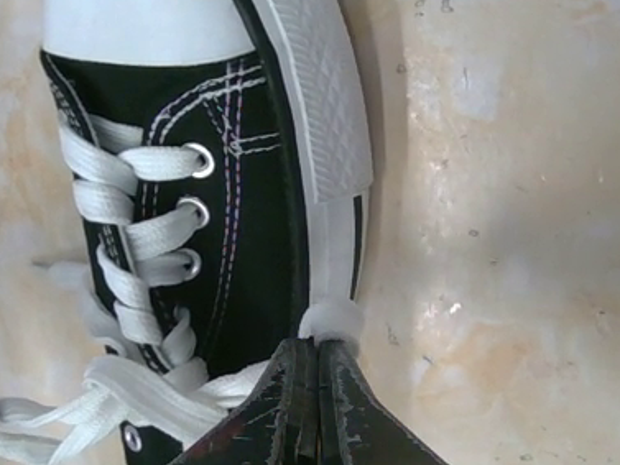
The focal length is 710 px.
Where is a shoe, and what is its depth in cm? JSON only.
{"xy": [198, 55], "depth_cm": 16.0}
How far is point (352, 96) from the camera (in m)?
0.168
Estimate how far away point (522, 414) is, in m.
0.182
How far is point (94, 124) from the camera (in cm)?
18.0
